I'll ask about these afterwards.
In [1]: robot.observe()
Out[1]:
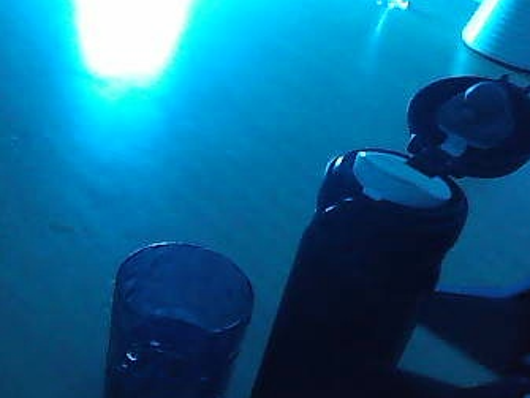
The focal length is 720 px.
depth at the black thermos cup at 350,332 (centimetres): 32.6
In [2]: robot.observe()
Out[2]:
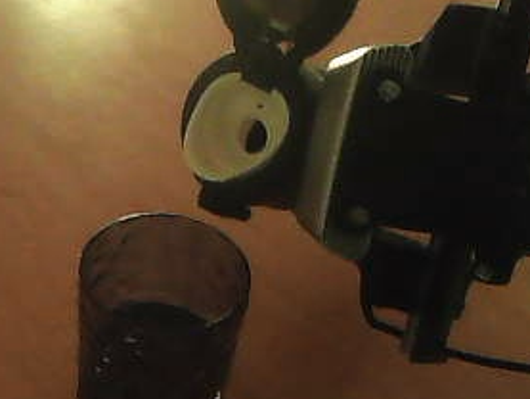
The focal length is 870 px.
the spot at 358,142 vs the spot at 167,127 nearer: spot at 358,142
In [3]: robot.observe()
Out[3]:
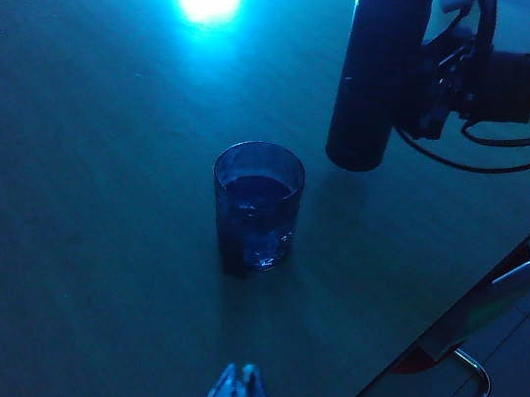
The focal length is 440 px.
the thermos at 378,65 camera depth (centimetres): 39.3
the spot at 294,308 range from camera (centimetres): 40.2
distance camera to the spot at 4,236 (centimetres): 44.2
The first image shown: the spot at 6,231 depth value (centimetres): 55.3
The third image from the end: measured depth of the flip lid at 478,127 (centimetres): 33.1
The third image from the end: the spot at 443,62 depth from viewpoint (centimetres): 110.3
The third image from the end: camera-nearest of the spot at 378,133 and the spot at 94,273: spot at 94,273
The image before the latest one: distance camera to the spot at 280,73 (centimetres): 34.9
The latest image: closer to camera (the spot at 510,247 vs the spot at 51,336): spot at 51,336
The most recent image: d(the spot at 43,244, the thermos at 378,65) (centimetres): 35.4
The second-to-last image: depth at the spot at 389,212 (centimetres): 33.7
